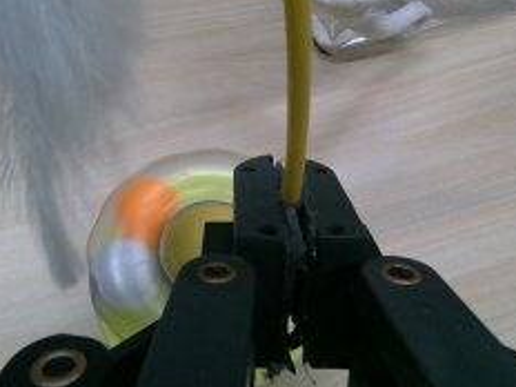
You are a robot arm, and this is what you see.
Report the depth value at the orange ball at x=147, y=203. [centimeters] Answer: approx. 17.0 centimeters
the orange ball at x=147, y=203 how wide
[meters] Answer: approx. 0.019 meters
